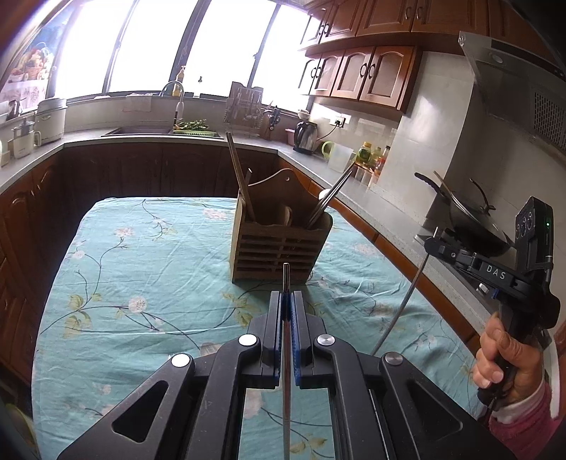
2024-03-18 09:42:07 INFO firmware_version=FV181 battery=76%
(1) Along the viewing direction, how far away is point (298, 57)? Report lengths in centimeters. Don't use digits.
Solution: one hundred fifty-four centimetres
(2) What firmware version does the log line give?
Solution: The log line gives firmware version FV181.
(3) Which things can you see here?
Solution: There is a cloth-covered table, a wooden holder with sticks in it, cabinets, a countertop with a sink, a wok, windows and a hand holding a black device.
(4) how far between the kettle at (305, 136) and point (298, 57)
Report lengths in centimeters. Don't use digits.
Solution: ninety-seven centimetres
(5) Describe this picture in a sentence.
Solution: A kitchen with dark wooden cabinets and big windows is seen over a table with a light blue floral cloth, with black gripper arms in the foreground and a hand holding a black device on the right.
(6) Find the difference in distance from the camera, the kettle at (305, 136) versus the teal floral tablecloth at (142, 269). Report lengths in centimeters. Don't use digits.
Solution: one hundred ten centimetres
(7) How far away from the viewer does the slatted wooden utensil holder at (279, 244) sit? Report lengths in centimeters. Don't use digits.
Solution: thirty-six centimetres
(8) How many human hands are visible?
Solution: One human hand is visible.
